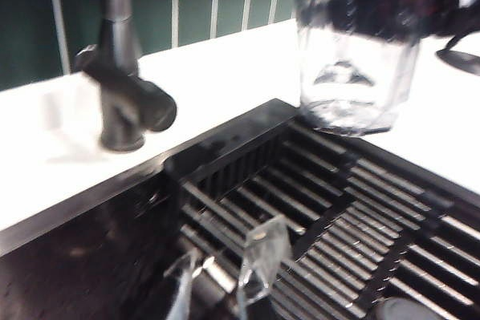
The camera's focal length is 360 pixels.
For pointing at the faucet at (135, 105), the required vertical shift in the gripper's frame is down.
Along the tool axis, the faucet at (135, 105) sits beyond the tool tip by 21.3 cm.
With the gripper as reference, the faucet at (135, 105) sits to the left.
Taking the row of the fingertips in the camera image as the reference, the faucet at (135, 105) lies above it.
